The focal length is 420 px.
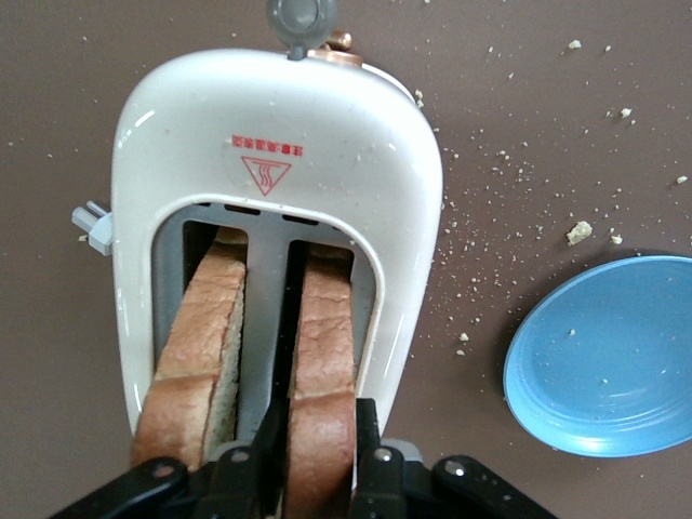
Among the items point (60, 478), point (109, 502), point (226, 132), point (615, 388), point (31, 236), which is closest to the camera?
point (109, 502)

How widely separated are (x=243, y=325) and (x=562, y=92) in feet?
0.825

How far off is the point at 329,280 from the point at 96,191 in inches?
9.93

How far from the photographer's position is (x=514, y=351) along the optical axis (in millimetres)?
333

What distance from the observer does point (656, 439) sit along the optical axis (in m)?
0.364

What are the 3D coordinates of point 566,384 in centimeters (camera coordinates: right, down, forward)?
(19.1, 10.6, 36.6)

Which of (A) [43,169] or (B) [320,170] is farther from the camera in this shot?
(A) [43,169]

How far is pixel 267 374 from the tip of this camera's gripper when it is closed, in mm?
38

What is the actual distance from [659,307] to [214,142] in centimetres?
35.2

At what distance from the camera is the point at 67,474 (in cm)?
46.2

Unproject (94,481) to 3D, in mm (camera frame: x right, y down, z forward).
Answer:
(-286, 244, 465)

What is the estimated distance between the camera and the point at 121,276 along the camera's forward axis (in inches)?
6.54

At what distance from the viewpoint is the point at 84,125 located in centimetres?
29.9

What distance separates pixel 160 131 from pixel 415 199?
90mm

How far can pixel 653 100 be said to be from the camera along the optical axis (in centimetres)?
27.3

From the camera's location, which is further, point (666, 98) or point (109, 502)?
point (666, 98)

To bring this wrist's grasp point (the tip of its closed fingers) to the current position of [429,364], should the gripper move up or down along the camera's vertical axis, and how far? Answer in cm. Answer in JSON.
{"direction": "down", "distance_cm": 2.7}

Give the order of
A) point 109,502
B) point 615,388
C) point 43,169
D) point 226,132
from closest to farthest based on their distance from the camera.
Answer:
point 109,502, point 226,132, point 43,169, point 615,388

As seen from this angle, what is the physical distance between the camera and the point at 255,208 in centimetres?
15.1

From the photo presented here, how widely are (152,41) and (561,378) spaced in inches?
16.19

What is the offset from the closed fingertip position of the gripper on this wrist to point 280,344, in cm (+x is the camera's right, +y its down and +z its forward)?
(-2.0, -2.7, 2.2)

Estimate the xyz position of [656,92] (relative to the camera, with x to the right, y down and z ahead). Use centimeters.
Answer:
(20.1, -11.2, 27.1)

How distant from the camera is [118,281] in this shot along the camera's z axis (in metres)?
0.169

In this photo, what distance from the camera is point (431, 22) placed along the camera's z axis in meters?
0.262

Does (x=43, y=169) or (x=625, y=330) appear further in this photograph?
(x=625, y=330)

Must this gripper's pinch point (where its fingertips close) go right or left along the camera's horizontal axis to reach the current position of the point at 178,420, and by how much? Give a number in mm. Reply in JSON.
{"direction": "left", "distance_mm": 37}
